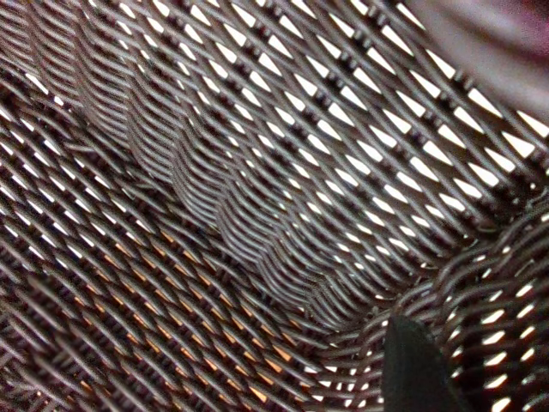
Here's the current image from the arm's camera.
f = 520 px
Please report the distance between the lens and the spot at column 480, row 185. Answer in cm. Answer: 16.1
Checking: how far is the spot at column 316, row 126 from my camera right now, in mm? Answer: 183
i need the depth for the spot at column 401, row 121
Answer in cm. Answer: 16.6
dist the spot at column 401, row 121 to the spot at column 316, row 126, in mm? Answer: 30
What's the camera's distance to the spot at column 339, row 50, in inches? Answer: 6.6
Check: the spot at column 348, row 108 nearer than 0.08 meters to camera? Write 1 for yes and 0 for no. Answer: 0
